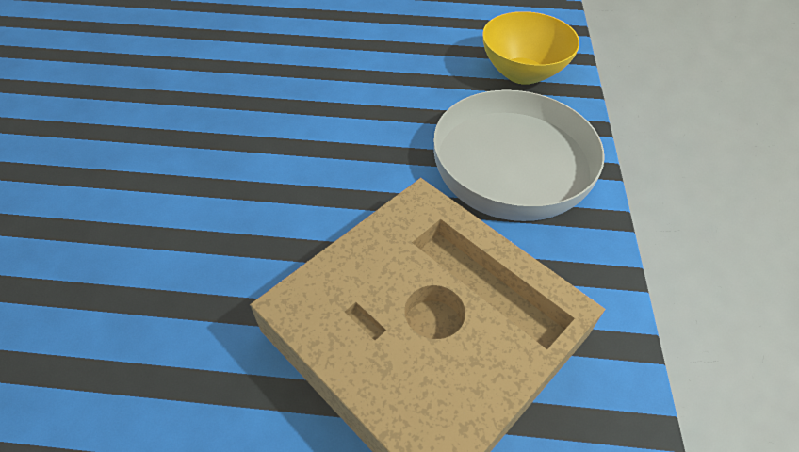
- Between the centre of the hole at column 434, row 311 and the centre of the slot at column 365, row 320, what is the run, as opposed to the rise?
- 42 millimetres
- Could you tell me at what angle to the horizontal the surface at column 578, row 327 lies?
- 0°
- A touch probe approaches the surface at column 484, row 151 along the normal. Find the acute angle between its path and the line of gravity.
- 0°
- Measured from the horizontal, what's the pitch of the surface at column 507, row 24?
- 68°
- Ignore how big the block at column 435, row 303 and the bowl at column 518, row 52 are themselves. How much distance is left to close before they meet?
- 161 millimetres
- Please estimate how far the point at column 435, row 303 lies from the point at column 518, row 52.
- 309 millimetres
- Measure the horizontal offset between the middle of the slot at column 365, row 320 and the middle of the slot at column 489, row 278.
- 82 millimetres
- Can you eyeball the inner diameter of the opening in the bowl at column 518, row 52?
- 86 millimetres
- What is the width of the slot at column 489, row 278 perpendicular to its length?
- 28 millimetres
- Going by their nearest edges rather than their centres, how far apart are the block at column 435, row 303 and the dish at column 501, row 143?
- 24 millimetres
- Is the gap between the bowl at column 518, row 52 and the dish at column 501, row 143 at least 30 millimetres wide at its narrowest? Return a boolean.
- False
